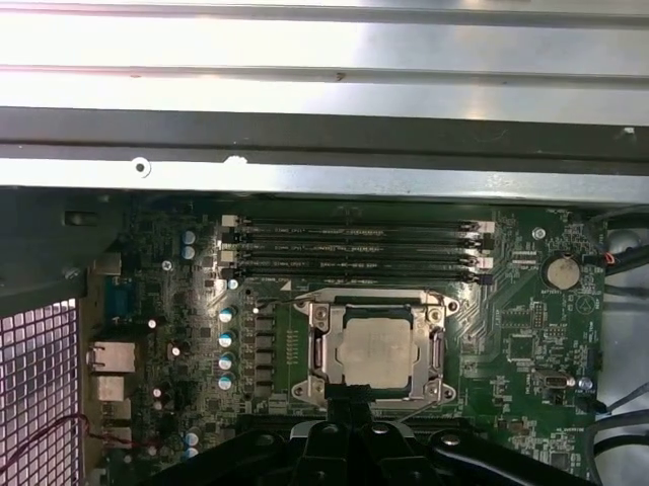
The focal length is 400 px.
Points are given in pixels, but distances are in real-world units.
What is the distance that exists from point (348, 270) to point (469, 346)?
92 millimetres

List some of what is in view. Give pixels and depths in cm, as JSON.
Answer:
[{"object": "motherboard", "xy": [526, 345], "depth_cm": 25.5}]

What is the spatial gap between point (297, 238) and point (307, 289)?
0.032m

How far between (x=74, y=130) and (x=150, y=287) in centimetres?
17.1

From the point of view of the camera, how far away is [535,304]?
25.4cm

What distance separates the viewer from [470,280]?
24.9 centimetres

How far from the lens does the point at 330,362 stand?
246mm

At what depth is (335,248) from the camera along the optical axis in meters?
0.249

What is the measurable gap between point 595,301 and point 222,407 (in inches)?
9.78

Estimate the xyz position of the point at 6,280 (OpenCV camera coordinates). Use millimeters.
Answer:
(-121, 13, 151)

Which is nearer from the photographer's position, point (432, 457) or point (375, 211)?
point (432, 457)

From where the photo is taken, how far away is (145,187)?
0.320 feet

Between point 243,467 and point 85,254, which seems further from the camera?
point 85,254

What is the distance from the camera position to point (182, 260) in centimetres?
25.0

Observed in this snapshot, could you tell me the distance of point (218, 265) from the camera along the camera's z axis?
25.0 cm

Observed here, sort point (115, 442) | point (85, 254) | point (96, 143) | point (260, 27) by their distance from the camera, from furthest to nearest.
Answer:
point (260, 27) → point (115, 442) → point (85, 254) → point (96, 143)

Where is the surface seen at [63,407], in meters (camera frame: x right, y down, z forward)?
(-0.134, 0.082, 0.203)

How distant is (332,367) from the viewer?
246mm
